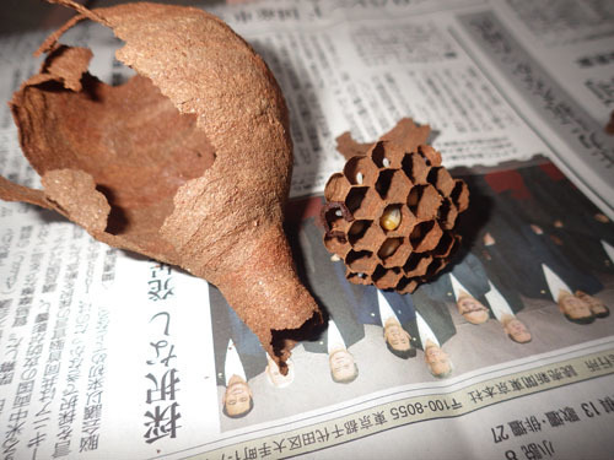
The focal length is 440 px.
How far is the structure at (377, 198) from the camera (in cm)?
12.1
